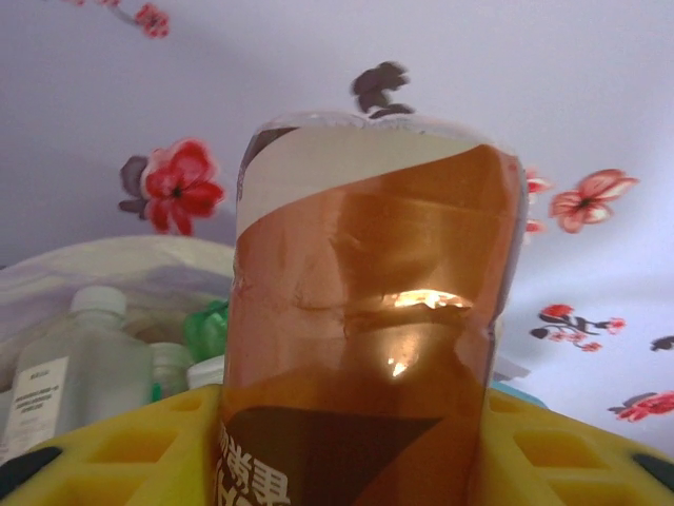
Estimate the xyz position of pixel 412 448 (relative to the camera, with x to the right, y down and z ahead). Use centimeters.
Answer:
(1.2, 3.0, 6.4)

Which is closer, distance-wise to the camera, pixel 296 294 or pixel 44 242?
pixel 296 294

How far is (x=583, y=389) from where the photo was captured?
0.587 metres

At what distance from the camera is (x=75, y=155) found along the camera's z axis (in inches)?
13.59

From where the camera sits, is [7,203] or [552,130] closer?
[552,130]

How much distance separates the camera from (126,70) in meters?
0.293

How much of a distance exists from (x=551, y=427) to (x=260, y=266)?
0.180 feet

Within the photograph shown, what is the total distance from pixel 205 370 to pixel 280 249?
0.197 m

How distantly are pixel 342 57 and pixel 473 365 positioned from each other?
26.3 cm

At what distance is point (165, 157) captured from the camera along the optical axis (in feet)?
1.128

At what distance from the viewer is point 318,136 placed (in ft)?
0.225

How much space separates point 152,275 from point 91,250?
0.154 ft

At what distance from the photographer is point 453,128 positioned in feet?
1.040

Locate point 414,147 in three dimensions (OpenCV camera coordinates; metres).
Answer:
(0.012, -0.017, 0.066)

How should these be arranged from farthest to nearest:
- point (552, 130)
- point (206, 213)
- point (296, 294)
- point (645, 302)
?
point (645, 302), point (206, 213), point (552, 130), point (296, 294)

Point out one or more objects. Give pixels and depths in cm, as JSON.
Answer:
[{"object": "amber bottle", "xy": [369, 316], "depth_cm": 6.3}]

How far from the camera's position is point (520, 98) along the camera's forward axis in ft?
0.978

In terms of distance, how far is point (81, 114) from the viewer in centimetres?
31.8
